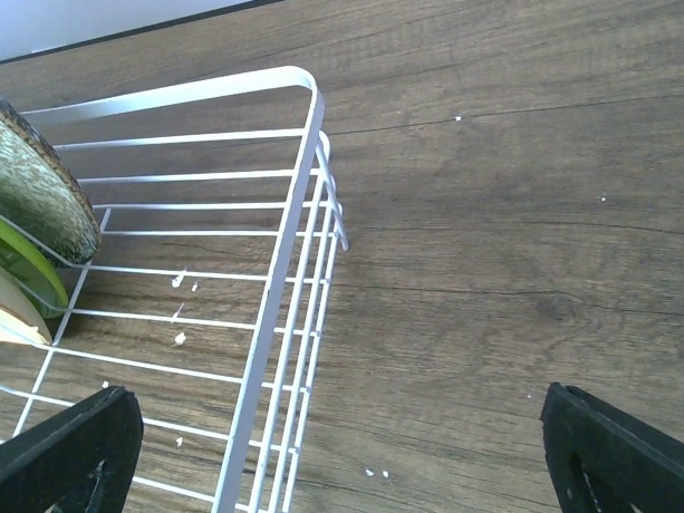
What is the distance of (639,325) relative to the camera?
0.701 feet

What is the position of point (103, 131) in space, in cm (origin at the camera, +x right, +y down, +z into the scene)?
(-23.5, -12.4, 42.0)

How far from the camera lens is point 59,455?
6.8 centimetres

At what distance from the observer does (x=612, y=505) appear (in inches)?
3.09

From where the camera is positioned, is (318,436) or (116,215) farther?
(116,215)

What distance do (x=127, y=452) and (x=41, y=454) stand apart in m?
0.027

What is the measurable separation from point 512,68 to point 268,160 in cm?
18.6

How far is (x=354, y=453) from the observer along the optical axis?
23.0cm

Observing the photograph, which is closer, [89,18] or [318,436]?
[318,436]

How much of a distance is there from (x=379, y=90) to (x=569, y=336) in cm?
21.6

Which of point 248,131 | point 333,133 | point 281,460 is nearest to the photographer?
point 281,460

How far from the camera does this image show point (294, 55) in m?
0.378

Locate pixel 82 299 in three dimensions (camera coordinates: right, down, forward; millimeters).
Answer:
(-203, 34, 334)

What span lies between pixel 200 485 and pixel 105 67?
0.444m

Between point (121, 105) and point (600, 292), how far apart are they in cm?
26.8

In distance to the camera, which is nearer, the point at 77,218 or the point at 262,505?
the point at 262,505

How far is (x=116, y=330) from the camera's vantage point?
311 millimetres

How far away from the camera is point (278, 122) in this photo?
13.73 inches

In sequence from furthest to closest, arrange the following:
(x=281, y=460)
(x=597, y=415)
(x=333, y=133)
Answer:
(x=333, y=133) → (x=281, y=460) → (x=597, y=415)

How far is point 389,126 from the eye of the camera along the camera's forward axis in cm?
31.2

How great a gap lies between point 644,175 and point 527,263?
8.2cm

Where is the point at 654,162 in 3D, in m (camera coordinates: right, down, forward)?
(0.174, -0.053, 0.244)

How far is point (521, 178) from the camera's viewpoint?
0.264 metres
